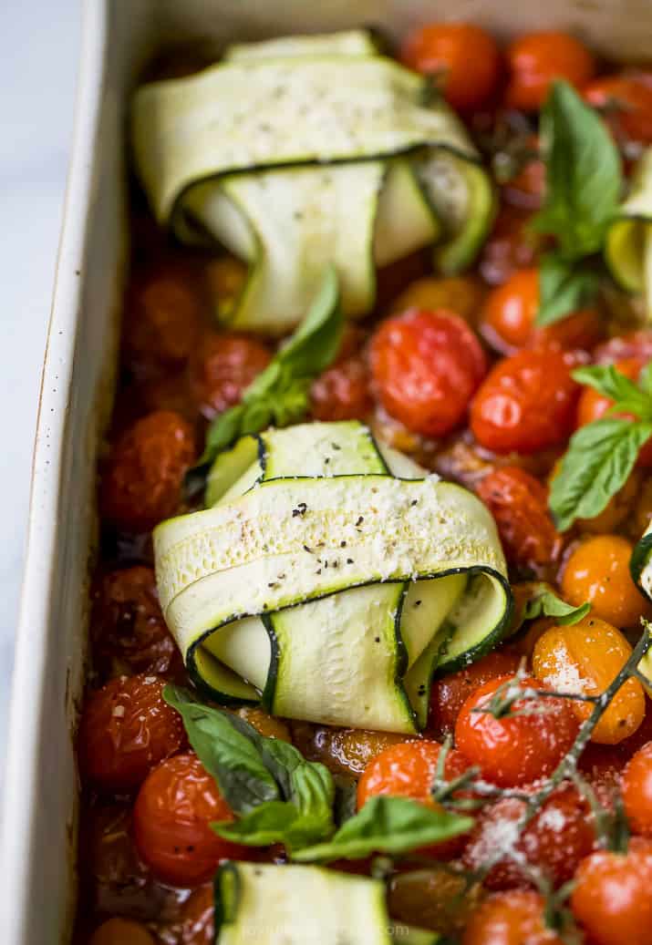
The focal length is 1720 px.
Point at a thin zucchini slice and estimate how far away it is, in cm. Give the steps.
Location: (330, 578)
Edges: (157, 555), (509, 603)
Apparent size = sqrt((509 - 157)^2 + (603 - 555)^2) = 355 px
Real size ≈ 6.6 cm
Depth = focal length * real size / apparent size = 1720 * 6.6 / 355 = 32.0 cm
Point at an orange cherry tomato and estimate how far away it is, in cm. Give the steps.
Location: (181, 822)
Edges: (172, 758), (191, 887)
Apparent size = sqrt((191 - 172)^2 + (887 - 758)^2) = 130 px
Real size ≈ 2.2 cm
Depth = focal length * real size / apparent size = 1720 * 2.2 / 130 = 29.1 cm
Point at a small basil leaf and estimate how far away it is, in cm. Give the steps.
Location: (388, 830)
Edges: (294, 857), (470, 818)
Apparent size = sqrt((470 - 294)^2 + (857 - 818)^2) = 180 px
Real size ≈ 2.9 cm
Depth = focal length * real size / apparent size = 1720 * 2.9 / 180 = 27.7 cm
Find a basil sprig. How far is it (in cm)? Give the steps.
Location: (574, 200)
Edges: (568, 313), (574, 88)
Apparent size = sqrt((574 - 568)^2 + (313 - 88)^2) = 225 px
Real size ≈ 4.9 cm
Depth = focal length * real size / apparent size = 1720 * 4.9 / 225 = 37.5 cm
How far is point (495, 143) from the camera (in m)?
0.40
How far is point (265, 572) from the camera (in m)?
0.31
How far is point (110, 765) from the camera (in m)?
0.31
